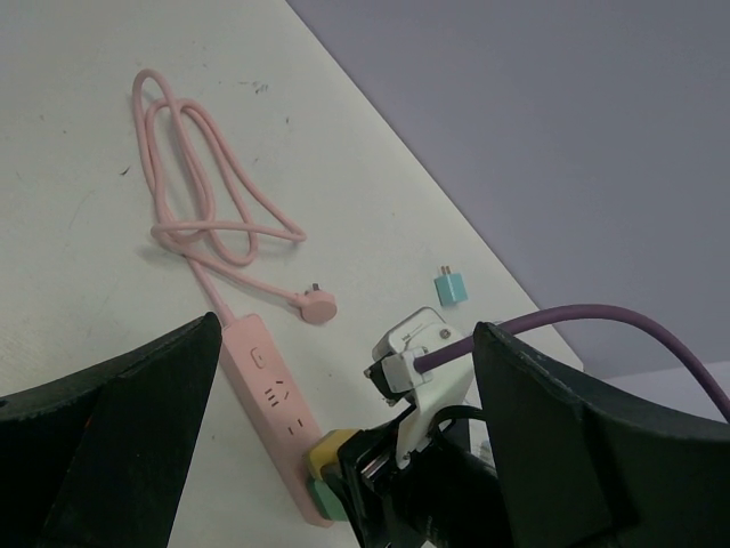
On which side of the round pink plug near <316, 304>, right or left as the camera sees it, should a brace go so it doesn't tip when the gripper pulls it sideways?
Right.
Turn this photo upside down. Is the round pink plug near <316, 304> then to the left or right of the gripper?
Right.
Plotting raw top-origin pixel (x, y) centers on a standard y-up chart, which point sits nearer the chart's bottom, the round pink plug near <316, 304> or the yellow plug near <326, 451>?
The round pink plug.
